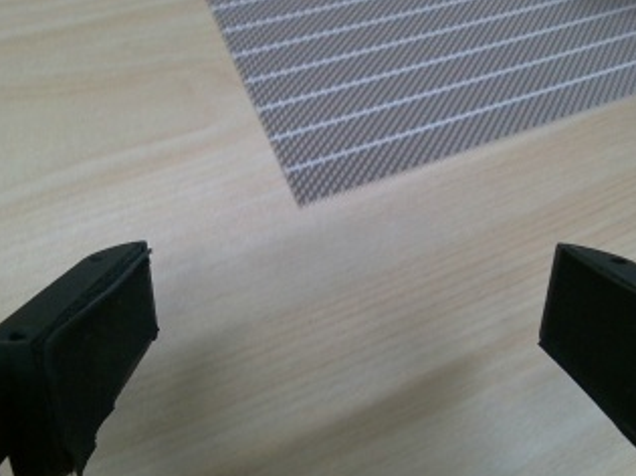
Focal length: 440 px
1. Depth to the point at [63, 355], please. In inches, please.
Its depth is about 2.5 in.
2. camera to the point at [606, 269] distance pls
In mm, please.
The depth is 78 mm.
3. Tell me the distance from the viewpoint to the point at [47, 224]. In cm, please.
About 12.4 cm.
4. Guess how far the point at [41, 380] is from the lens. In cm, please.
I'd say 5.9 cm.
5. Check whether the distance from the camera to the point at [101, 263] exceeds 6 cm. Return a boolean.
true
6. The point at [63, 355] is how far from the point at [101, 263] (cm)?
About 2.2 cm apart.
